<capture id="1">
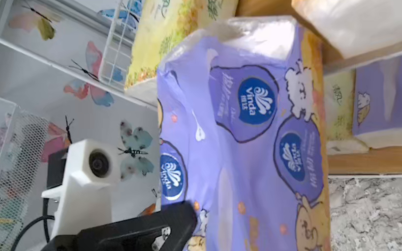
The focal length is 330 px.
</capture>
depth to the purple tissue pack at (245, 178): 155 millimeters
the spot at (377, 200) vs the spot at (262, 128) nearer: the spot at (262, 128)
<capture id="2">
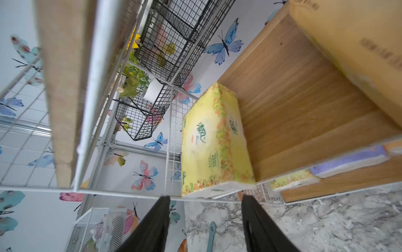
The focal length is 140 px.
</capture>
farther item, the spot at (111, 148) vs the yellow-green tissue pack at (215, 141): the spot at (111, 148)
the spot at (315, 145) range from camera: 123 millimeters
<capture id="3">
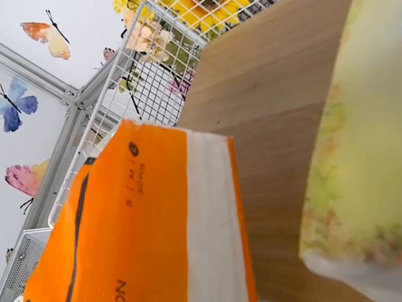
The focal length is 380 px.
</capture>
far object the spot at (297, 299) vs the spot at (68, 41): the spot at (68, 41)
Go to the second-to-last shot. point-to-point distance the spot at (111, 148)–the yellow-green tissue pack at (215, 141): 687 millimeters
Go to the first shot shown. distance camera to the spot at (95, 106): 871 millimeters
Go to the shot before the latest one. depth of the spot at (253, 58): 218 millimeters
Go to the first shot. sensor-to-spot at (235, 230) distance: 151 millimeters
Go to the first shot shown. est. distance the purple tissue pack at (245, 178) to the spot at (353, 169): 303 millimeters
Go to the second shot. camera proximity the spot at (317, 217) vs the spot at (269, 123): the spot at (269, 123)
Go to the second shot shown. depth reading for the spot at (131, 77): 365 millimeters
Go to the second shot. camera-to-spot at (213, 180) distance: 141 millimeters
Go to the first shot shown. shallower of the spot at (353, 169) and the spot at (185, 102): the spot at (185, 102)
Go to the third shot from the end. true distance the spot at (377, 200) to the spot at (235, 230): 303 millimeters
